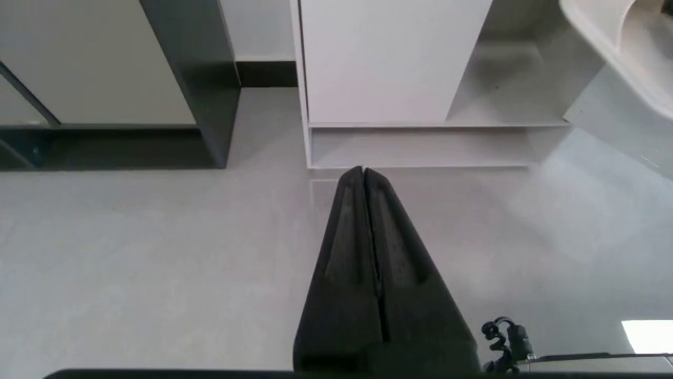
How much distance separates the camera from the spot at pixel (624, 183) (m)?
0.652 meters.

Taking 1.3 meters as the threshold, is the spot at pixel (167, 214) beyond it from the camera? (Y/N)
N.

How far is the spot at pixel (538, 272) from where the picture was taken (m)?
0.560 meters.

